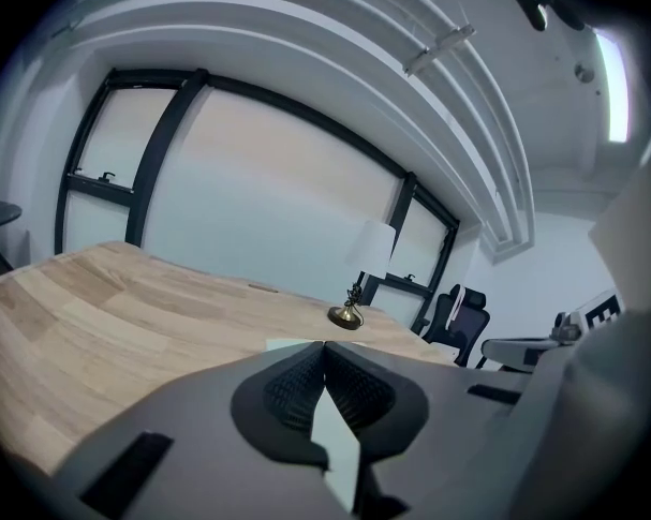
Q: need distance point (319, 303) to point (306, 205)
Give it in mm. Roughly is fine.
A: 590 millimetres
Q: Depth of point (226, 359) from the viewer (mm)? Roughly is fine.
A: 229 millimetres
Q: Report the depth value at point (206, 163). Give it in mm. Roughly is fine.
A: 689 millimetres
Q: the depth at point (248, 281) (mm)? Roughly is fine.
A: 593 millimetres
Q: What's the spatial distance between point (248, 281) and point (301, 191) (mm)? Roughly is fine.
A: 605 millimetres
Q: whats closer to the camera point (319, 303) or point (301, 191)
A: point (319, 303)
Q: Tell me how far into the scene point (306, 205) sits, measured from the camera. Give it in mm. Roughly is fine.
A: 936 millimetres
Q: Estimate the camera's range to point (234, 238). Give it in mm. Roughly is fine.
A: 831 millimetres
